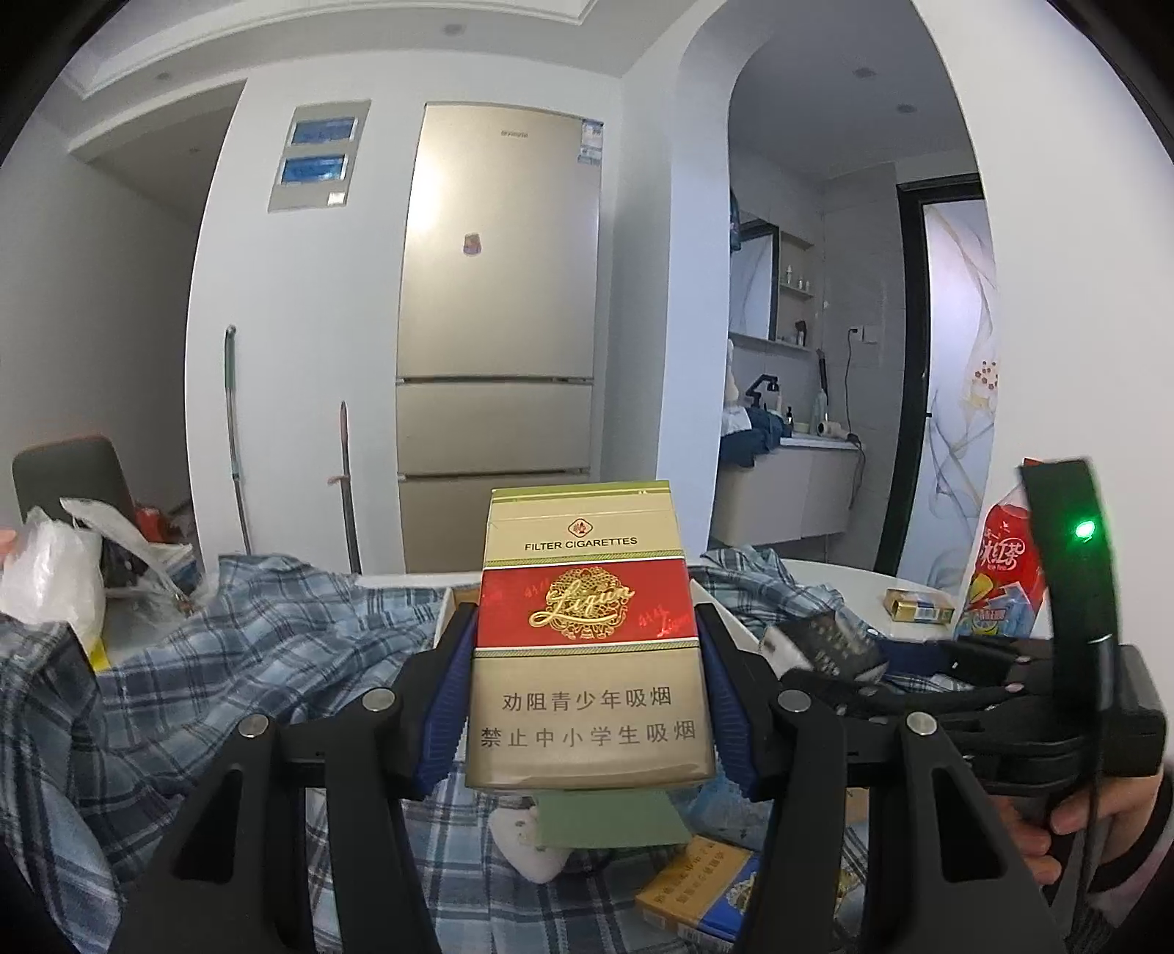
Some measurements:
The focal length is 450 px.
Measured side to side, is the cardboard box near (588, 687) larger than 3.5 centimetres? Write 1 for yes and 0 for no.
1
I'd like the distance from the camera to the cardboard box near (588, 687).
around 9.4 centimetres
